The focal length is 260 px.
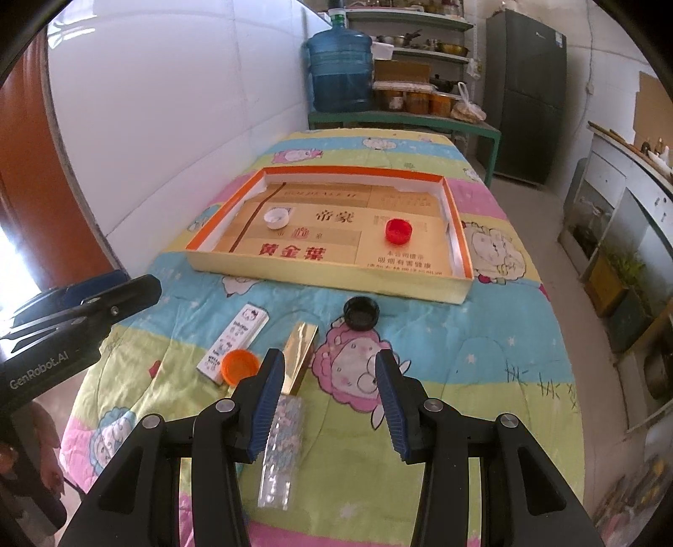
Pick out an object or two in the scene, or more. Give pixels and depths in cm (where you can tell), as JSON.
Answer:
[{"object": "black cap", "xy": [362, 314], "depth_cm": 21.5}, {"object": "clear glitter sleeve", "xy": [282, 455]}, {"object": "soft cartoon-print quilt", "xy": [484, 337], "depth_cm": 19.9}, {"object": "tray", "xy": [329, 281], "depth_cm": 24.2}, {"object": "red cap", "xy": [398, 230], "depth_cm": 29.2}, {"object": "white cap", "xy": [276, 218], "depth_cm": 31.6}]

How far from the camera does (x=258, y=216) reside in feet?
1.100

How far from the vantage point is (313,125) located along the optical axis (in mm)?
939

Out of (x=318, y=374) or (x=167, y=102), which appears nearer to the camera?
(x=318, y=374)

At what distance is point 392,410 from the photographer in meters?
0.085

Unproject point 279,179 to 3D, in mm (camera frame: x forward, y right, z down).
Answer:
(414, -90, -187)

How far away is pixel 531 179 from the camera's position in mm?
1552

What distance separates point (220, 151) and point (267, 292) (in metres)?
0.365

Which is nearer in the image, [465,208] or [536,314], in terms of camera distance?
[536,314]

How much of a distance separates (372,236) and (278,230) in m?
0.115

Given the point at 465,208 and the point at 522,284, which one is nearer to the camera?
the point at 522,284

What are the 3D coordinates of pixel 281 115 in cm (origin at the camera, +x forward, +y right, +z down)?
(66.7, -15.6, -53.8)

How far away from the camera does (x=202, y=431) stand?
6.1 centimetres

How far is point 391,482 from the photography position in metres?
0.131

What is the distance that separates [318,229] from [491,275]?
209 millimetres

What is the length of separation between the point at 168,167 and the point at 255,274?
0.249 m

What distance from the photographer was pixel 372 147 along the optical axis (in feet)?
1.778

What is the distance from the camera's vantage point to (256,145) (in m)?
0.557
